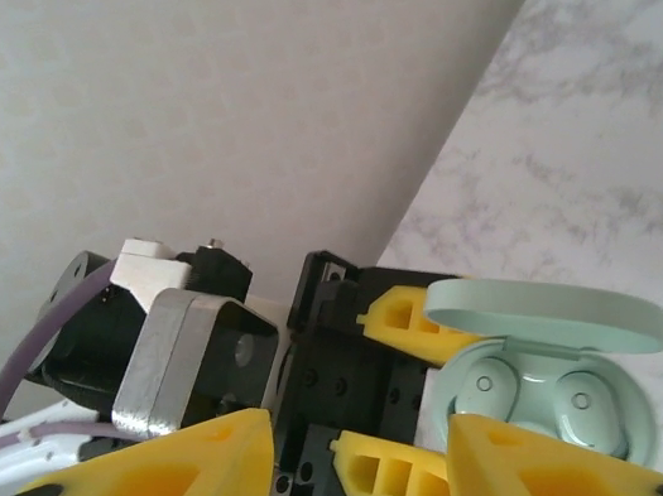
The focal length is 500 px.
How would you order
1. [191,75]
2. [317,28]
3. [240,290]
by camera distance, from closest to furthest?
1. [240,290]
2. [191,75]
3. [317,28]

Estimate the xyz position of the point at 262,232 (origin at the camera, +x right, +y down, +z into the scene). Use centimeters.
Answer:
(-9.9, -2.2, 72.6)

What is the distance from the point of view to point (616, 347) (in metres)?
0.124

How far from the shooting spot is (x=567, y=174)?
0.533m

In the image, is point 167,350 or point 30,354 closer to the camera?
point 167,350

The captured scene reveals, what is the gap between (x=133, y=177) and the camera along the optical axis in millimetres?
625

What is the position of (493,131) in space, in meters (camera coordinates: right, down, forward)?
(0.216, -0.155, 0.654)

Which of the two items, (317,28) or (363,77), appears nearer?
(317,28)

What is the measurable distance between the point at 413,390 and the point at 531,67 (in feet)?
1.877

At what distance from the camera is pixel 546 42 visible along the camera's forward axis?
634mm

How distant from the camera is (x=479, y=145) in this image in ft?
2.187

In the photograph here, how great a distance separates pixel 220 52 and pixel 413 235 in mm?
350

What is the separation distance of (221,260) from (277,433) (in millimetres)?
65

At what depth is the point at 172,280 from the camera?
15.6 centimetres

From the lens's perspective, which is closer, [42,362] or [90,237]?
[42,362]

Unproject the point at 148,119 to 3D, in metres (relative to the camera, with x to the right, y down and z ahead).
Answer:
(-0.220, -0.155, 0.609)

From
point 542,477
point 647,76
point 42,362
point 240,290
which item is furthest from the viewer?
point 647,76

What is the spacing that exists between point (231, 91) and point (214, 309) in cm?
55.5

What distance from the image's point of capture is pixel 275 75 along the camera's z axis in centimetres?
65.5

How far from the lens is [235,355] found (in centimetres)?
14.6

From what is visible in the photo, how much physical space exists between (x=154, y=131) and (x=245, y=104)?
0.119 m

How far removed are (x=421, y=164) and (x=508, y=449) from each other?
0.757 m

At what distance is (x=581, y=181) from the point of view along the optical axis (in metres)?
0.515
